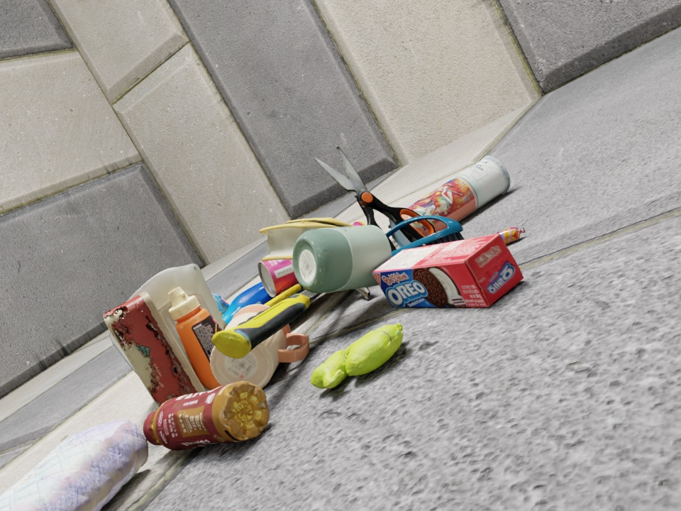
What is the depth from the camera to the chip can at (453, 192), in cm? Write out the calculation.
Edges: (417, 213), (500, 161)
True span across the view ≈ 16.4 cm
Apparent span = √((500 - 417)² + (213 - 161)²) = 98 px
Focal length ≈ 650 px
Distance = focal length · true span / apparent span = 650 · 16.4 / 98 = 108.8 cm
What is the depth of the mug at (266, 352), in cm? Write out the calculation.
Edges: (267, 306), (214, 378)
True span across the view ≈ 11.2 cm
Apparent span = √((267 - 214)² + (378 - 306)²) = 89 px
Distance = focal length · true span / apparent span = 650 · 11.2 / 89 = 81.8 cm
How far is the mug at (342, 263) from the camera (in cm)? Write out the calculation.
Edges: (292, 262), (391, 256)
True span across the view ≈ 13.0 cm
Apparent span = √((391 - 292)² + (262 - 256)²) = 99 px
Distance = focal length · true span / apparent span = 650 · 13.0 / 99 = 85.4 cm
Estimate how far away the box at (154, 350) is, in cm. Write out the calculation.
Edges: (122, 303), (182, 395)
True span across the view ≈ 13.9 cm
Apparent span = √((182 - 122)² + (395 - 303)²) = 110 px
Distance = focal length · true span / apparent span = 650 · 13.9 / 110 = 82.1 cm
